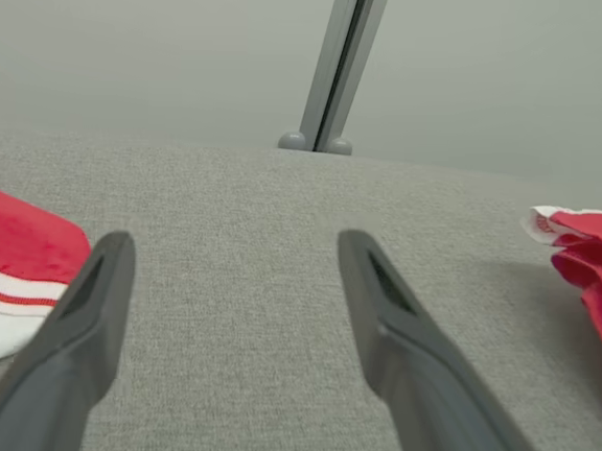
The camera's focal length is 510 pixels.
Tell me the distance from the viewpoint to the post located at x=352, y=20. The depth is 66.3 cm.
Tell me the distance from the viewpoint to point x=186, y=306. The depth is 22.0 cm.
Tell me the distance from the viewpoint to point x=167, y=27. The depth is 60.3 cm.
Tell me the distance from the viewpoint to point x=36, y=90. The depth is 60.8 cm.
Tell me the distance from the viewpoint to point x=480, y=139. The depth is 78.9 cm.
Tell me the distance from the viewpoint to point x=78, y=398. The depth is 7.2 cm.
